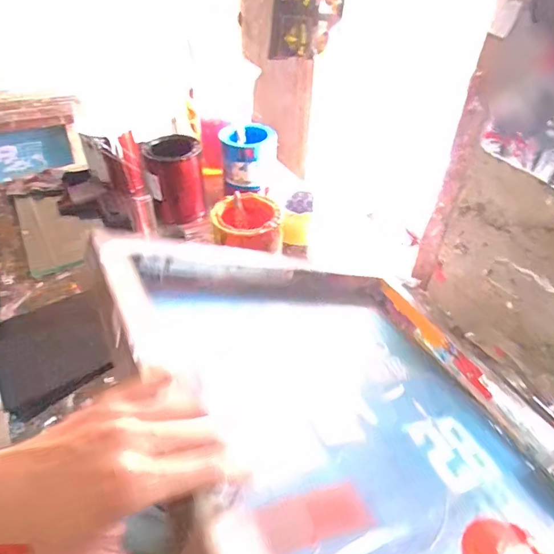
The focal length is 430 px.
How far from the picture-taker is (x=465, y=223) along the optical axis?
2.329 ft

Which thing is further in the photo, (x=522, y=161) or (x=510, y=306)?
(x=510, y=306)

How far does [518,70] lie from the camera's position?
0.543m

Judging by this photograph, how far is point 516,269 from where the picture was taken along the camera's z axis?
2.132 feet

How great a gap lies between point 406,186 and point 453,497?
0.826 metres

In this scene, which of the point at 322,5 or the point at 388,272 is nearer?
the point at 322,5

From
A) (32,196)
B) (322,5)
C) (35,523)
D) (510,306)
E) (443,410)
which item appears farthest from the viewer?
(32,196)

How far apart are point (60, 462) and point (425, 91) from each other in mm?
1020

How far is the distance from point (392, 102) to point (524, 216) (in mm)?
504

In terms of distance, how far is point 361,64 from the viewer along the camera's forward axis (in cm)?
92.1

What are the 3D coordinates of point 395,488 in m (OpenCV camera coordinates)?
(0.100, 0.178, 0.364)

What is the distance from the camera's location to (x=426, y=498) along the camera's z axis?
370mm

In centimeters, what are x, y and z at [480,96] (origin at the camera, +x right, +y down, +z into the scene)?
(28.3, -25.2, 60.3)

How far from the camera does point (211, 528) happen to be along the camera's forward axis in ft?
0.756

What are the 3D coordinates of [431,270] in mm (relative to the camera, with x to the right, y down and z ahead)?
(284, -12, 799)

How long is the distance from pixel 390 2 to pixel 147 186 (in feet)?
1.985

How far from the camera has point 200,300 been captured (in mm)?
497

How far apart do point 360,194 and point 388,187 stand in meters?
0.073

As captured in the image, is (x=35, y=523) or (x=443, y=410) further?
(x=443, y=410)

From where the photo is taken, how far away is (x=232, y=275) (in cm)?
50.0

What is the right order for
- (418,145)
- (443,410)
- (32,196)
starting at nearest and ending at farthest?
(443,410) < (32,196) < (418,145)

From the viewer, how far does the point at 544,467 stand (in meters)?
0.477

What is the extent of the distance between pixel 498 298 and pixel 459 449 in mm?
319
